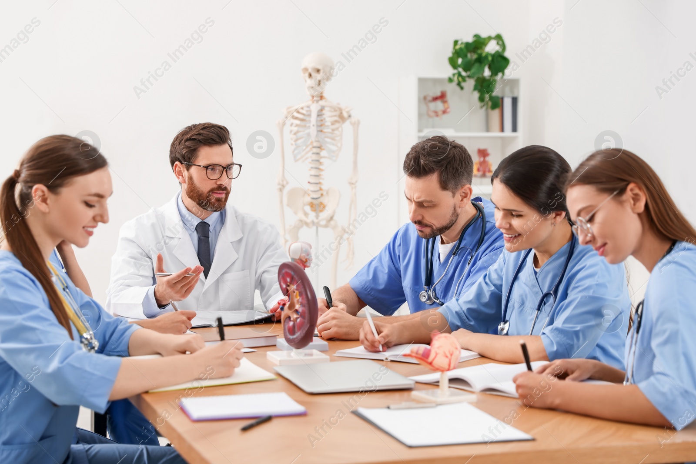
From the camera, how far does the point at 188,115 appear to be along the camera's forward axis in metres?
4.60

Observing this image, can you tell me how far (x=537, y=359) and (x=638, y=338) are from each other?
0.41m

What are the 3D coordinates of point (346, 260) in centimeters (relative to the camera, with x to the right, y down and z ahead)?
(-1, 22, 477)

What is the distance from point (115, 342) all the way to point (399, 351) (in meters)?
0.86

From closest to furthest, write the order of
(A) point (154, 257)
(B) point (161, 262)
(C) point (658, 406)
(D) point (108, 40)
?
1. (C) point (658, 406)
2. (B) point (161, 262)
3. (A) point (154, 257)
4. (D) point (108, 40)

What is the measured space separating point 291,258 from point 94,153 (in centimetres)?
112

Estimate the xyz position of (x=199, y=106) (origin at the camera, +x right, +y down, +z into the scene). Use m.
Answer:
(-1.12, -0.95, 4.62)

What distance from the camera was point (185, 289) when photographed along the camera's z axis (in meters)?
2.35

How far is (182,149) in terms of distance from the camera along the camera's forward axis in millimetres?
2994

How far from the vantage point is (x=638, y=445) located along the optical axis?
117cm

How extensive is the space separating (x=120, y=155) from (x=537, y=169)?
342 centimetres

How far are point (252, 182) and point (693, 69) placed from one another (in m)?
3.40

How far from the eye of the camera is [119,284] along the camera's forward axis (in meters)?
2.65

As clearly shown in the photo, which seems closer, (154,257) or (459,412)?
(459,412)

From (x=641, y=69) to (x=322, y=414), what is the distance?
15.0 ft

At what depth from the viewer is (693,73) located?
4535 millimetres

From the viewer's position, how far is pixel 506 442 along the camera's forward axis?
45.9 inches

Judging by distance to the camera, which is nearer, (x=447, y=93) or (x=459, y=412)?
(x=459, y=412)

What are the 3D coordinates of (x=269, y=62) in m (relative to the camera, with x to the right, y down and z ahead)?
(-0.61, -1.31, 4.77)

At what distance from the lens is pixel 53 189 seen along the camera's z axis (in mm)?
1553

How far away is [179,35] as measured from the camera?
15.0ft

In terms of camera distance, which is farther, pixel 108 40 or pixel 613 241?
pixel 108 40

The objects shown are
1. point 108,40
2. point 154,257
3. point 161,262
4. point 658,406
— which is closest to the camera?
point 658,406
